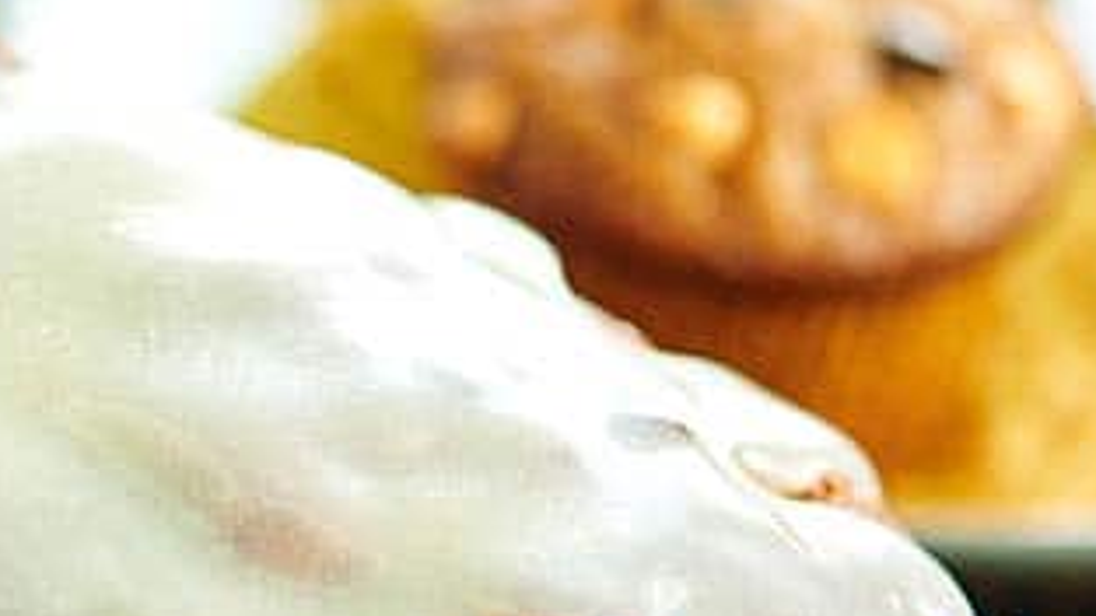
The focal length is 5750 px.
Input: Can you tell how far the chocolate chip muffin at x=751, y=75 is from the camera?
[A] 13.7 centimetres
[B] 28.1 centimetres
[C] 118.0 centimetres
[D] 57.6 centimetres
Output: D
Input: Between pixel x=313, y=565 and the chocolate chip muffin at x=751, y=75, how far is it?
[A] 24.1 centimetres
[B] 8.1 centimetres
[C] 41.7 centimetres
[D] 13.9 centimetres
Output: D
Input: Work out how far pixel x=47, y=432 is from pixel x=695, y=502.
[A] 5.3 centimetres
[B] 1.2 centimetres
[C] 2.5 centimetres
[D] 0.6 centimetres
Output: A
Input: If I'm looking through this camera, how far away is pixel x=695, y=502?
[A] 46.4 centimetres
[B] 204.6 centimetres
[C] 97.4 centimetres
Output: A
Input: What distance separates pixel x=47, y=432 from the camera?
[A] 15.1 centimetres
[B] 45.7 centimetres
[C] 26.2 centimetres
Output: B
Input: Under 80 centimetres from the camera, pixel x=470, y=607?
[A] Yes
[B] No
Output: A
